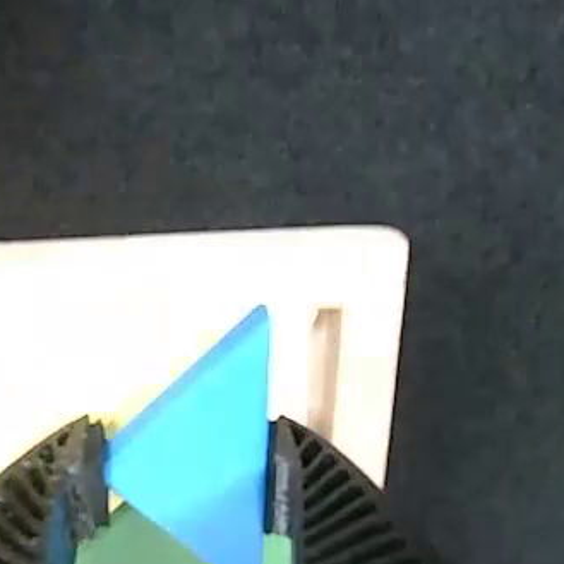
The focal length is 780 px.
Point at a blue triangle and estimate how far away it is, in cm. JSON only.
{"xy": [187, 460], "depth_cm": 12.4}
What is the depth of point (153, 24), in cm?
11.7
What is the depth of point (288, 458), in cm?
11.8
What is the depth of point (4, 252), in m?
0.13
